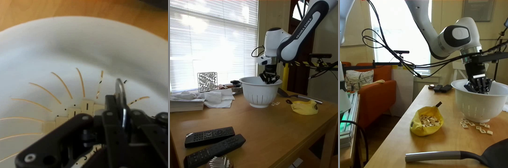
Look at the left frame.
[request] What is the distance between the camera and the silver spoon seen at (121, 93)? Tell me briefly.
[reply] The z-distance from the camera to the silver spoon seen at (121, 93) is 149 mm.
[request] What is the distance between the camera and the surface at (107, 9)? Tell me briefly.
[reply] The z-distance from the camera to the surface at (107, 9) is 280 mm.
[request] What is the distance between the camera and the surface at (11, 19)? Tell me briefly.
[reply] The z-distance from the camera to the surface at (11, 19) is 299 mm.
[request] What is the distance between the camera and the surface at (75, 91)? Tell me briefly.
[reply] The z-distance from the camera to the surface at (75, 91) is 190 mm.
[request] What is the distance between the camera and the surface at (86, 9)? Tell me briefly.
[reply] The z-distance from the camera to the surface at (86, 9) is 284 mm.
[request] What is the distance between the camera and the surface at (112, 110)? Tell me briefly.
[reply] The z-distance from the camera to the surface at (112, 110) is 134 mm.
